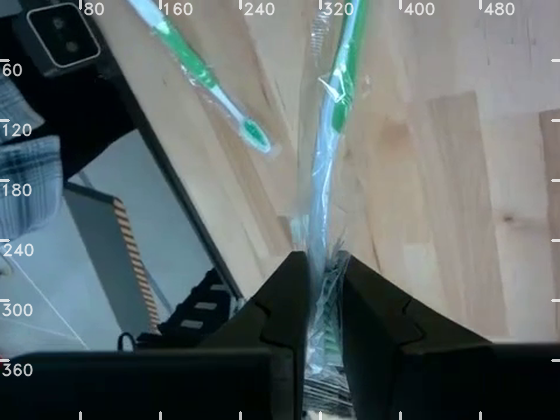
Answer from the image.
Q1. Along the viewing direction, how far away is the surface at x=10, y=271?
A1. roughly 349.4 centimetres

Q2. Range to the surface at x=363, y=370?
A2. roughly 8.5 centimetres

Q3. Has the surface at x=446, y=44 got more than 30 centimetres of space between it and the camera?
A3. no

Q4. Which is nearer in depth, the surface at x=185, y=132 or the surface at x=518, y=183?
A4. the surface at x=518, y=183

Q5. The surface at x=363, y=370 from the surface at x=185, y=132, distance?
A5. roughly 30.1 centimetres

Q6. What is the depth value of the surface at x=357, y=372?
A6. roughly 8.9 centimetres

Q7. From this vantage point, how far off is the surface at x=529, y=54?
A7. roughly 19.8 centimetres

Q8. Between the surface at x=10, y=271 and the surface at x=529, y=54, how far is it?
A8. roughly 423.2 centimetres

